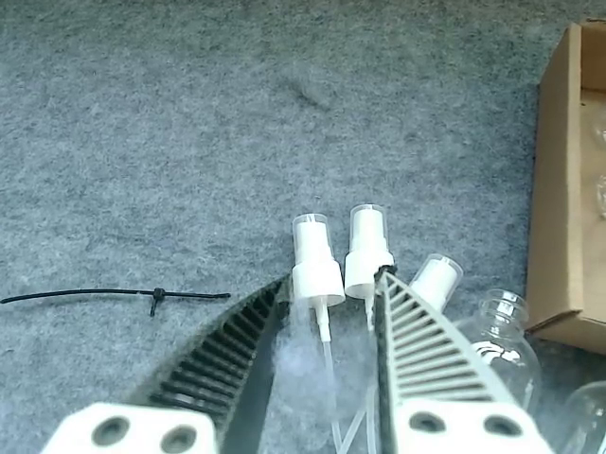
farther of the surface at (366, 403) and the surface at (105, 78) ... the surface at (105, 78)
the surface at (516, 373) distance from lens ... 18.1 cm
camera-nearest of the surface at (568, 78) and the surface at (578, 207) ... the surface at (578, 207)
